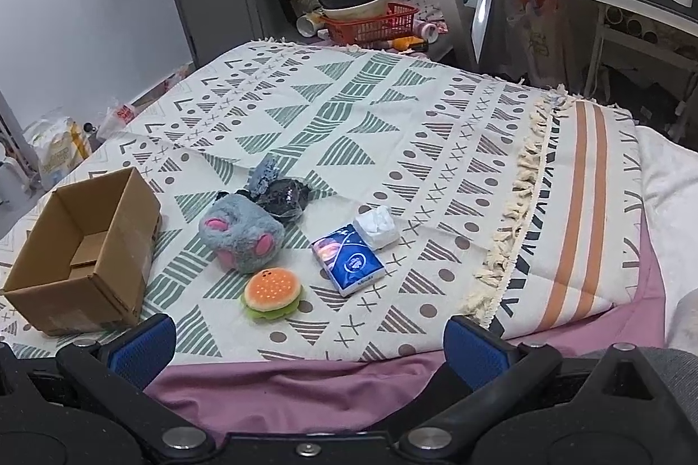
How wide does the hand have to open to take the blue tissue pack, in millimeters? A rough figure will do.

53

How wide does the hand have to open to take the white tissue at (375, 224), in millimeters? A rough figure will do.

41

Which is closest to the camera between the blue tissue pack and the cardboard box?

blue tissue pack

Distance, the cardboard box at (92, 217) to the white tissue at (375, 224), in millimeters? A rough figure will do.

413

